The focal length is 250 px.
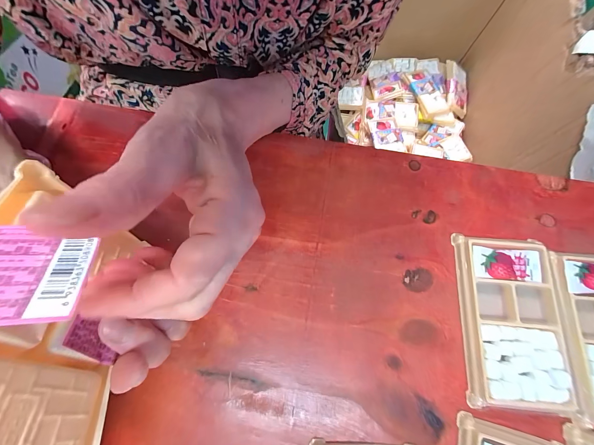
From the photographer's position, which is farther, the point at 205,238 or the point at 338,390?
the point at 338,390

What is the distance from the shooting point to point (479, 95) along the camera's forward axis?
0.644 metres

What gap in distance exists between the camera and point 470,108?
0.662 metres

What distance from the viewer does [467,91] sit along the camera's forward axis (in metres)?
0.677

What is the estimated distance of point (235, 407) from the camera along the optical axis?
7.70 inches

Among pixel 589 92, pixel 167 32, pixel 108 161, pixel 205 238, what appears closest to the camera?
pixel 205 238

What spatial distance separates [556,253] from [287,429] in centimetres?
28.0

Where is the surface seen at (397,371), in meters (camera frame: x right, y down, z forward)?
(0.081, 0.121, 0.205)

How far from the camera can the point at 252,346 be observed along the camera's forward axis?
0.682ft

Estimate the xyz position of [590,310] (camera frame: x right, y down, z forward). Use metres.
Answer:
(0.261, 0.079, 0.223)

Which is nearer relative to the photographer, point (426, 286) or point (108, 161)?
point (426, 286)

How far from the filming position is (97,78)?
0.900ft

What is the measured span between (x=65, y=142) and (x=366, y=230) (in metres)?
0.319

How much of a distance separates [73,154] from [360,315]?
0.321m

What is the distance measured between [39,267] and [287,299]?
0.540 feet

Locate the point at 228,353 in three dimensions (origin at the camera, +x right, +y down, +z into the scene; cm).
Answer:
(-5.6, 10.8, 20.6)

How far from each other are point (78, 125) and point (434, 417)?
42.9 cm

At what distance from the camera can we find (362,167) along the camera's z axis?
0.253 meters

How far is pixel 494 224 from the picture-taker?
23.9 centimetres

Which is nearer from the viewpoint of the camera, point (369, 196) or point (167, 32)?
point (167, 32)

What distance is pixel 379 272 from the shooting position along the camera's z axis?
8.96 inches

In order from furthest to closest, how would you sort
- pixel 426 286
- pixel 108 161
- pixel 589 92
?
1. pixel 589 92
2. pixel 108 161
3. pixel 426 286

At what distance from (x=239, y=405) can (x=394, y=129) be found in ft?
2.017
